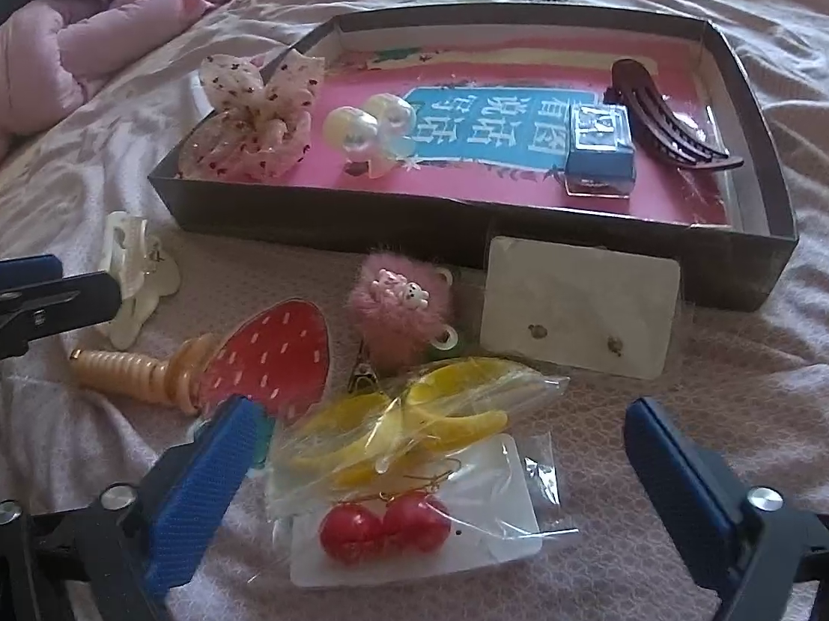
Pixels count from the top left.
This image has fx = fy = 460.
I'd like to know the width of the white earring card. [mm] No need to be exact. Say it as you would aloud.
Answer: Thirty-nine millimetres.
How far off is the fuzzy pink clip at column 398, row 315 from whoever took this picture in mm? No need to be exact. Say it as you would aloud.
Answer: One hundred forty-one millimetres.
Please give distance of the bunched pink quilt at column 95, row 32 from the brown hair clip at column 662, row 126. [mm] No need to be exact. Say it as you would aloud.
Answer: Eight hundred forty-three millimetres.
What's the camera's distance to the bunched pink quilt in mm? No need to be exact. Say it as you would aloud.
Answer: Five hundred thirty-four millimetres.
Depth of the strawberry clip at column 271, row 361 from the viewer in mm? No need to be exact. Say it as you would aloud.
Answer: One hundred sixty-five millimetres.
